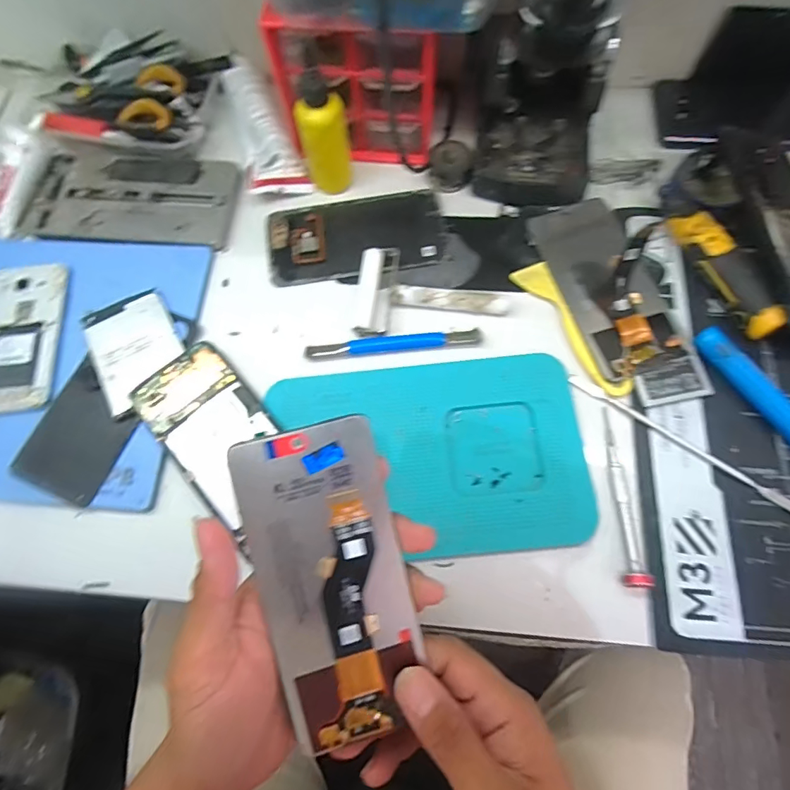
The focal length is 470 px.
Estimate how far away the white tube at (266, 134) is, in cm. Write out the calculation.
Opposite edges: (232, 56), (294, 194)
True span across the view ≈ 13.6 cm
Span in pixels = √((294 - 232)² + (194 - 56)²) = 151 px
Depth = focal length × true span / span in pixels = 470 × 13.6 / 151 = 42.3 cm
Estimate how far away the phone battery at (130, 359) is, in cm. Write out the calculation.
Opposite edges: (91, 313), (131, 410)
True span across the view ≈ 8.2 cm
Span in pixels = √((131 - 91)² + (410 - 313)²) = 105 px
Depth = focal length × true span / span in pixels = 470 × 8.2 / 105 = 36.7 cm
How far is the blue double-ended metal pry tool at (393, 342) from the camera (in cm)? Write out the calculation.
Opposite edges: (304, 352), (481, 335)
True span across the view ≈ 13.9 cm
Span in pixels = √((481 - 304)² + (352 - 335)²) = 178 px
Depth = focal length × true span / span in pixels = 470 × 13.9 / 178 = 36.7 cm
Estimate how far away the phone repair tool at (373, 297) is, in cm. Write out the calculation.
Opposite edges: (381, 248), (370, 335)
True span across the view ≈ 7.0 cm
Span in pixels = √((381 - 370)² + (335 - 248)²) = 88 px
Depth = focal length × true span / span in pixels = 470 × 7.0 / 88 = 37.4 cm
